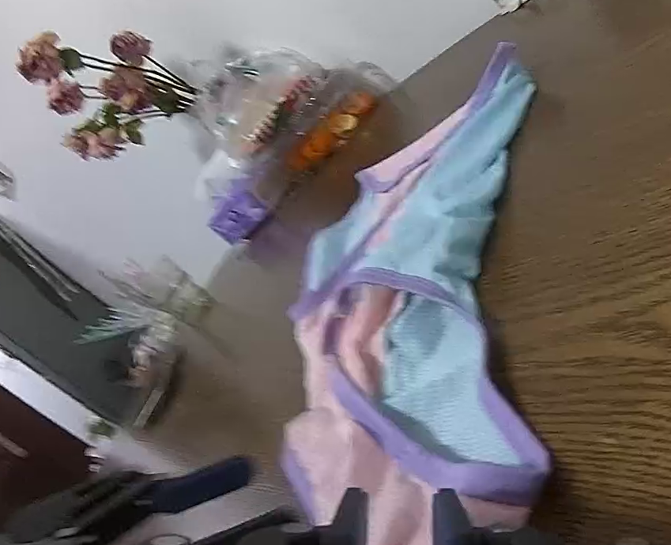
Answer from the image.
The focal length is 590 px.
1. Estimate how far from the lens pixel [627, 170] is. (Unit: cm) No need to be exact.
26 cm
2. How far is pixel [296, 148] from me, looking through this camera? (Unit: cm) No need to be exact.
95 cm
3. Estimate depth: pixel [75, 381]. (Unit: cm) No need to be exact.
310 cm
